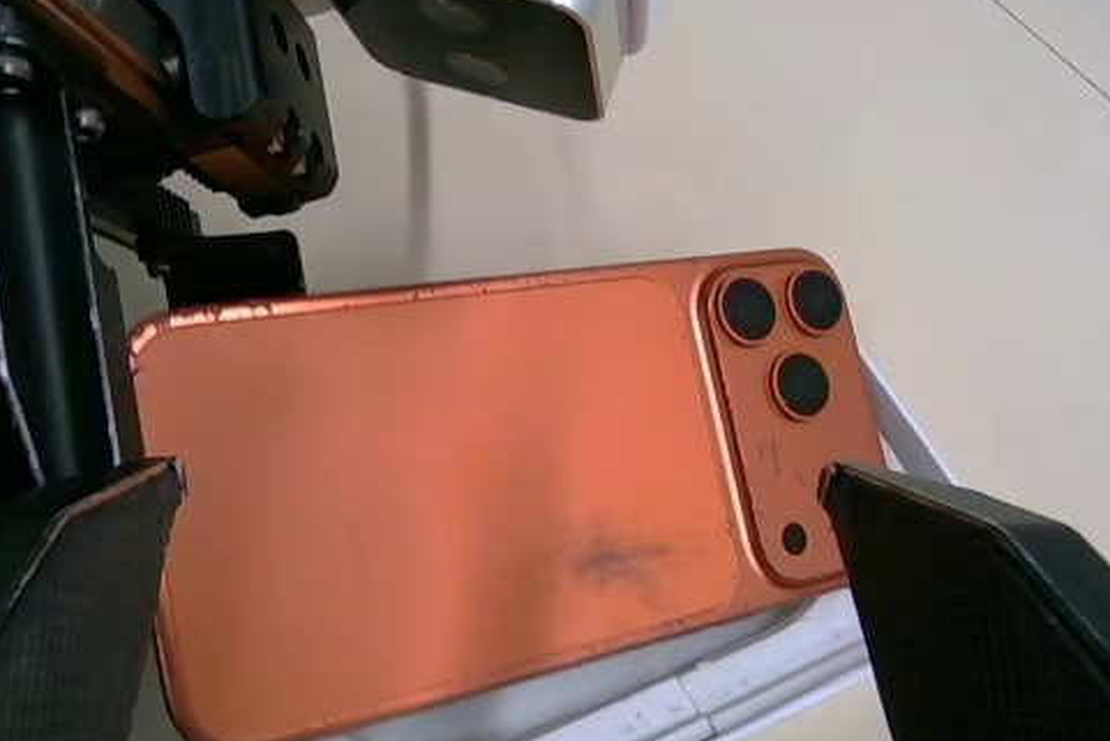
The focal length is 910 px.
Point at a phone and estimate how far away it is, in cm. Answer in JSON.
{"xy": [469, 488], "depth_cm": 15.3}
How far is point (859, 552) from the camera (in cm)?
9.5
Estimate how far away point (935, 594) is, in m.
0.079
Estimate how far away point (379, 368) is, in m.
0.152
